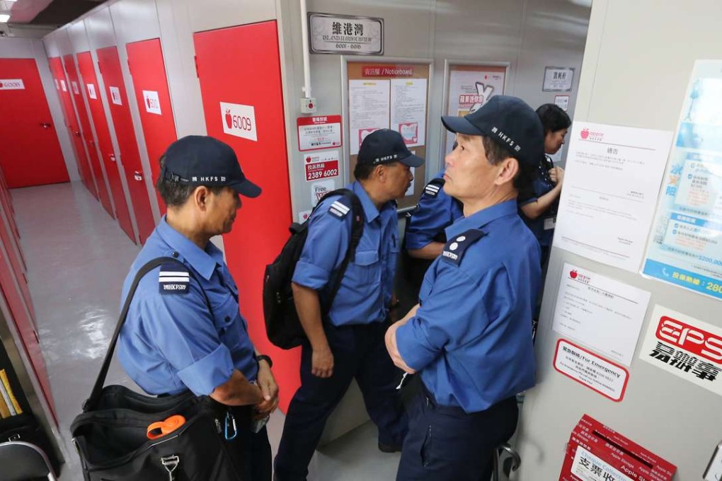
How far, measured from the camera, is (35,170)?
8383mm

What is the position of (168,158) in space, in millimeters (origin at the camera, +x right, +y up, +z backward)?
(-590, 253, -1273)

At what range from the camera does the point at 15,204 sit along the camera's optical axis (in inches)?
290

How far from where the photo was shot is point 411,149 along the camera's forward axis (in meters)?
2.33

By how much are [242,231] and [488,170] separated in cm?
181

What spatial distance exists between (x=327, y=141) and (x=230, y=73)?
0.72 meters

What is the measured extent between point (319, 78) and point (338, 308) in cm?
102

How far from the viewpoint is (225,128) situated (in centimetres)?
246

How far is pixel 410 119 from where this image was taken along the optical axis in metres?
2.25

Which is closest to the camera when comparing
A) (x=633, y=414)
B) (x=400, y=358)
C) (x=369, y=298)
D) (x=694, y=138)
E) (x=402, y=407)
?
(x=694, y=138)

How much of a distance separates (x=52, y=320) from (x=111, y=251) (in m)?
1.59

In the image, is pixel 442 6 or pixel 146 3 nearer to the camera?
pixel 442 6

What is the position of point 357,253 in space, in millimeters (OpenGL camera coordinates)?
(-14, -56, -1763)

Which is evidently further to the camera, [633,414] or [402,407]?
[402,407]

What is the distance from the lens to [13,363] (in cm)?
194

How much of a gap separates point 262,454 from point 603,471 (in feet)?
4.09

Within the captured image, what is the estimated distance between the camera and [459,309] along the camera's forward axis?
1117 mm

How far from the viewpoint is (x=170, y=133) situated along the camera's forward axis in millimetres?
3283

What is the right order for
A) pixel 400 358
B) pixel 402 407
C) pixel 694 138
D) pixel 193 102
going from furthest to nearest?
pixel 193 102, pixel 402 407, pixel 400 358, pixel 694 138

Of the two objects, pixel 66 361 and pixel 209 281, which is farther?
pixel 66 361

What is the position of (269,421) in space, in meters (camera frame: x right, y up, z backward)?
(-0.57, -1.14, -2.60)

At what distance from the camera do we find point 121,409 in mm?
1133

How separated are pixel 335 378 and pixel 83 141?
7293 mm
